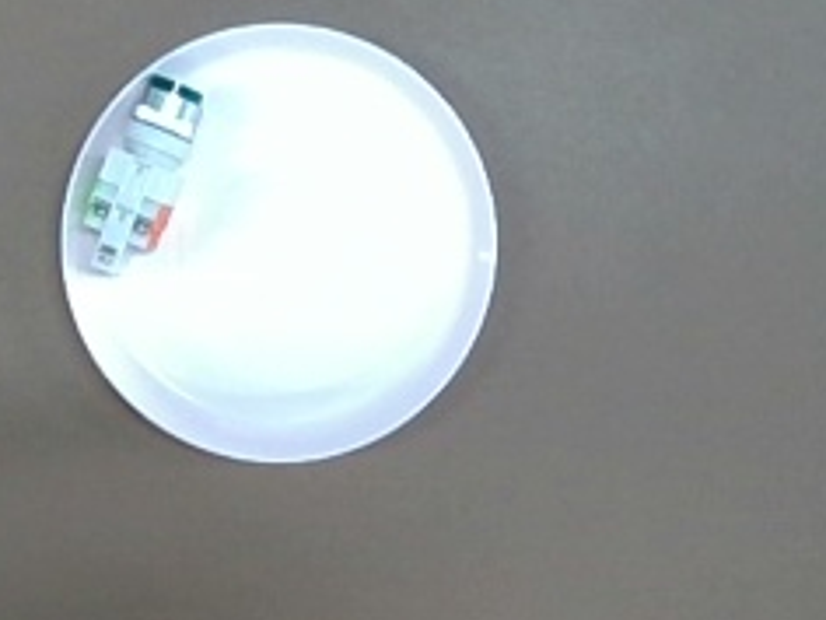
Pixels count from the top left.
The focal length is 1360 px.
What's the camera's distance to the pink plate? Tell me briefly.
The depth is 59.5 cm.
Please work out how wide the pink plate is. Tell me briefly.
I'd put it at 18.5 cm.
